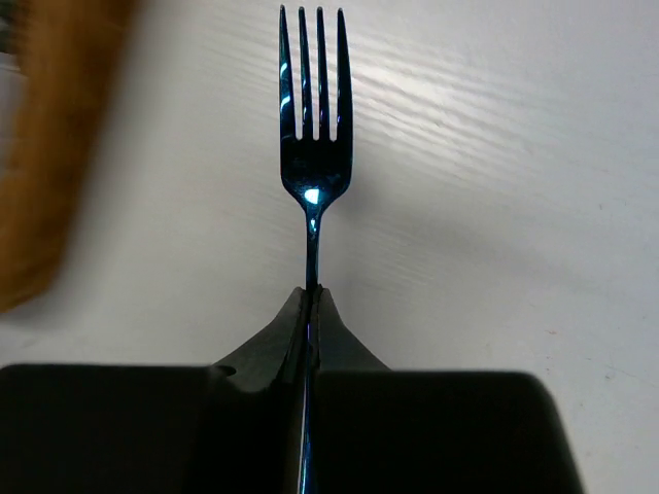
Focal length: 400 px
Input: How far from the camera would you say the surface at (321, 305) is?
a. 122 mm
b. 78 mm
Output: a
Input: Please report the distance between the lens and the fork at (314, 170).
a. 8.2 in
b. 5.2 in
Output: b
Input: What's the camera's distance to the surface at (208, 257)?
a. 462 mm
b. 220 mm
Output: b
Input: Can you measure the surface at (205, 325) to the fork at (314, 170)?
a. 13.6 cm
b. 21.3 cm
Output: a
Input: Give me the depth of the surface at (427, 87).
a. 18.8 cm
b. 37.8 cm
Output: a
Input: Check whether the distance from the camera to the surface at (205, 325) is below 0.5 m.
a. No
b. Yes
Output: b
